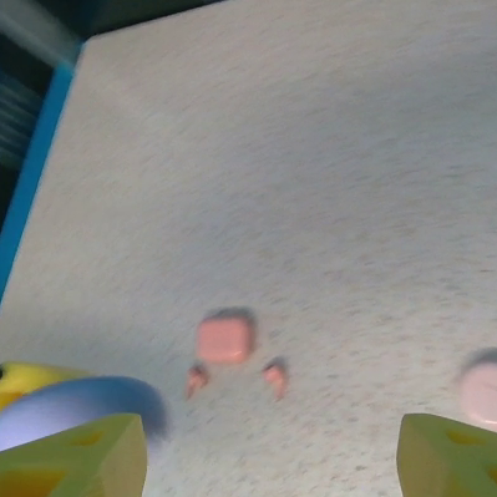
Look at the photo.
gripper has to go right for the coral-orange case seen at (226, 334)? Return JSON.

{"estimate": false}

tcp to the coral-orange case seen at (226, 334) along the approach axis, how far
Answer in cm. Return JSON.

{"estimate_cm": 31.4}

